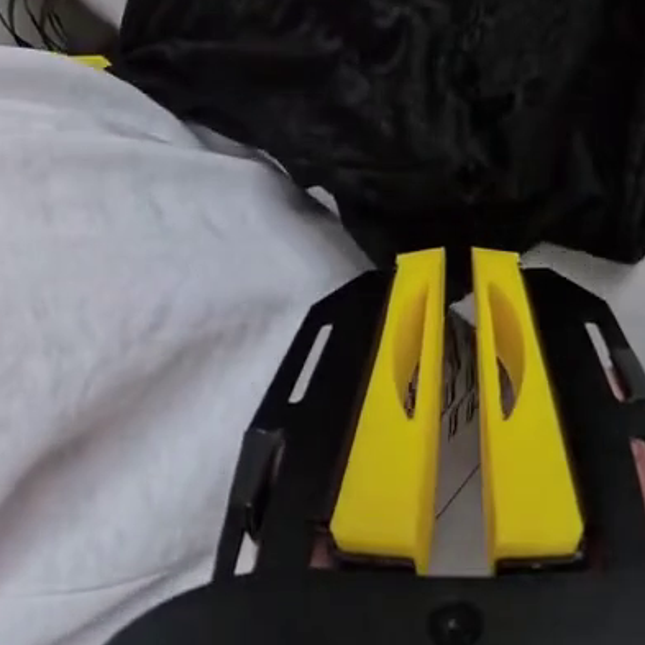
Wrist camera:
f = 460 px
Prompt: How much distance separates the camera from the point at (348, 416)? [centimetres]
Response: 8.1 centimetres

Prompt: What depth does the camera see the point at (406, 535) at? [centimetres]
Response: 6.2 centimetres

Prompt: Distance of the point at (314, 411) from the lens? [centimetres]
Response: 8.3 centimetres

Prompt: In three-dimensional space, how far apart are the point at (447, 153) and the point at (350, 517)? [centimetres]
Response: 15.9 centimetres

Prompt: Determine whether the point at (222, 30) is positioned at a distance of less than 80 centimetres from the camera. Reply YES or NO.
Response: YES

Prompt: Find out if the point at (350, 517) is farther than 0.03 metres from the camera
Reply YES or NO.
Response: YES

